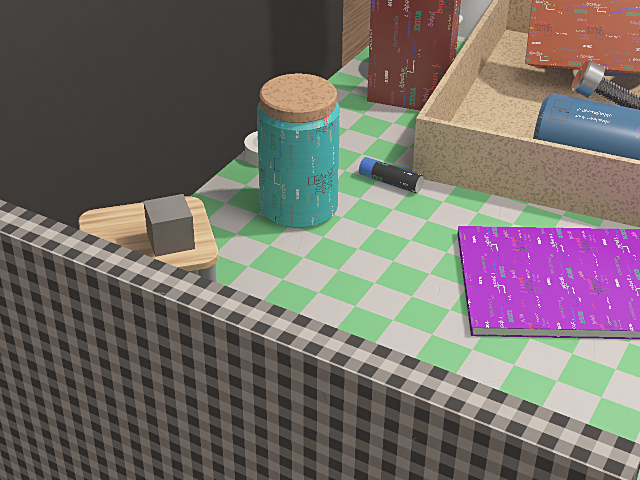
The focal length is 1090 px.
Query: Along the viewing direction, how far away is the cube located at [169, 225]? Tell me briefly.
Result: Depth: 35in.
Query: how far apart the battery located at [391, 175] and the cube located at [169, 225]
Tell me briefly.
Result: About 14in.
Query: For this photo, is pixel [538, 297] or the battery located at [391, 175] closer to the camera? Tell me briefly.
Result: Pixel [538, 297] is closer.
Query: What's the distance to the jar located at [298, 150] from the camera position? Tell me briefly.
Result: About 42in.
Query: whether pixel [592, 269] is farther from the viewer than pixel [356, 99]
Return a boolean.
Result: false
